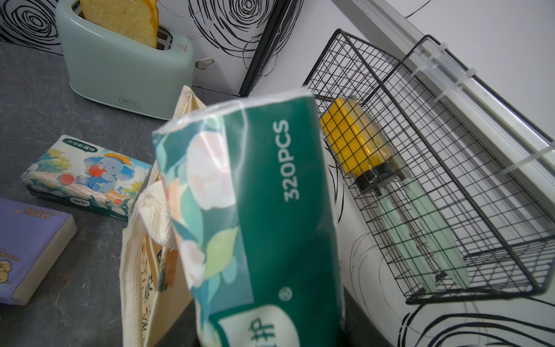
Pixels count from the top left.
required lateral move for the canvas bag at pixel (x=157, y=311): left
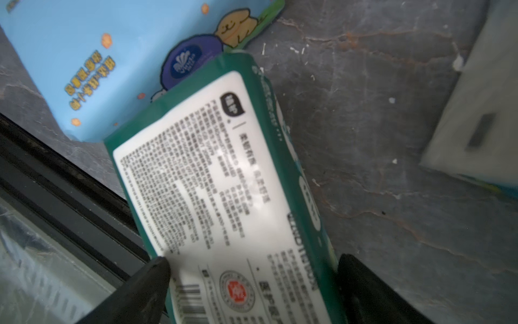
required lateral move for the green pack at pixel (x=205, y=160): left
